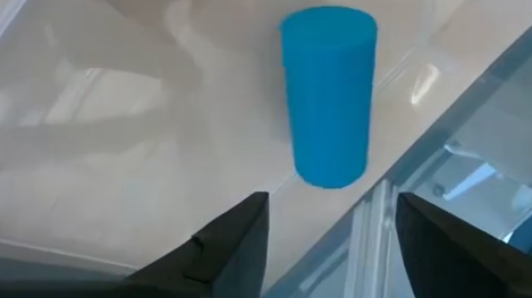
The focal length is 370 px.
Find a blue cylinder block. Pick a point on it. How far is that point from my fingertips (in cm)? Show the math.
Where the fingertips would meet: at (339, 211), depth ≈ 11.0 cm
Blue cylinder block: at (329, 93), depth ≈ 13.2 cm
Ahead = object depth − fingertip depth = 13.2 − 11.0 = 2.2 cm
Right of the fingertips ≈ -0.1 cm
Down from the fingertips ≈ -3.8 cm
Distance = √(ahead² + right² + down²) = √(2.2² + (-0.1)² + (-3.8)²) = 4.4 cm
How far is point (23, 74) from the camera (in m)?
0.113
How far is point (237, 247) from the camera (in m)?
0.070
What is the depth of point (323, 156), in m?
0.153
